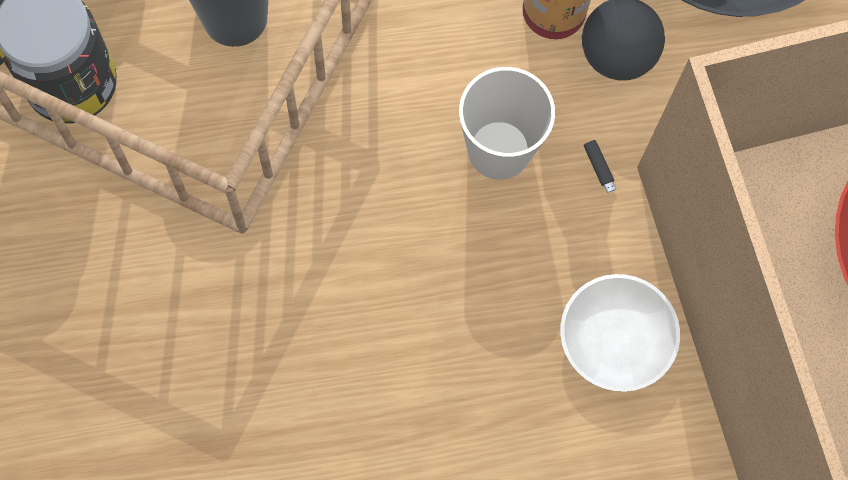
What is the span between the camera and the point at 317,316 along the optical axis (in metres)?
1.174

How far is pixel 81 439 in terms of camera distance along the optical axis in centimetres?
114.2

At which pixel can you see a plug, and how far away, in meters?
(600,165), 1.207 meters

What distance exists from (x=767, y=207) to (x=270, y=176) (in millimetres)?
399

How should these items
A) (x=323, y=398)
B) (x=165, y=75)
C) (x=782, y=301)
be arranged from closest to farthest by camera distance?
(x=782, y=301) < (x=323, y=398) < (x=165, y=75)

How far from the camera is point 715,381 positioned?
1139 millimetres

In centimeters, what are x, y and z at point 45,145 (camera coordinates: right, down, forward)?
(-30.5, -7.6, 120.9)

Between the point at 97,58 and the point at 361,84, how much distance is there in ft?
0.706

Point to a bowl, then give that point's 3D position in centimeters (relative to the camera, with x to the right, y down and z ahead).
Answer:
(620,332), at (15.4, 7.2, 117.1)

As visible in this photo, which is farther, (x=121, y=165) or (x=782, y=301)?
(x=121, y=165)

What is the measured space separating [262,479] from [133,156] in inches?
11.11

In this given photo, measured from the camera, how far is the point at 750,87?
3.514 feet

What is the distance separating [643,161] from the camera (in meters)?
1.190

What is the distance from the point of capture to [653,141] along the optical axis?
114.6cm

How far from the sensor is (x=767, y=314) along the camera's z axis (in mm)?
973

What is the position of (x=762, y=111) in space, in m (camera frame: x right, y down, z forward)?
(0.256, -0.097, 1.133)

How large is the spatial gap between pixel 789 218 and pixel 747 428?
0.202m

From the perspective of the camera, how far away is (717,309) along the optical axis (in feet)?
3.562

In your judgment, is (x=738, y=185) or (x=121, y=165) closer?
(x=738, y=185)
